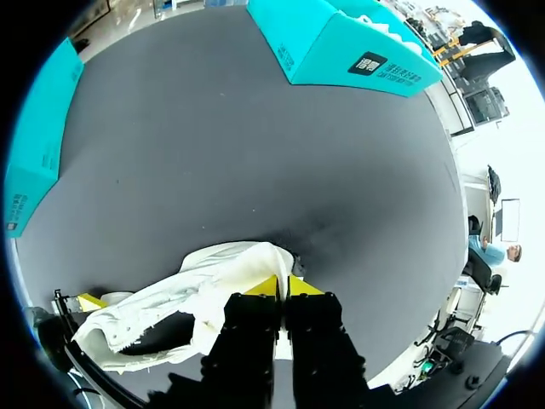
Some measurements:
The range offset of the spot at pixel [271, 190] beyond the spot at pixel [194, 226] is 0.027 m.
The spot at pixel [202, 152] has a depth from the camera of 0.180 m.
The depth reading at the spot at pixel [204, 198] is 0.180 m.
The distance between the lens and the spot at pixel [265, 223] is 0.199 m.
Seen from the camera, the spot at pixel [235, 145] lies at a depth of 0.191 m.
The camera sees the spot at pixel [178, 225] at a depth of 0.170 m.
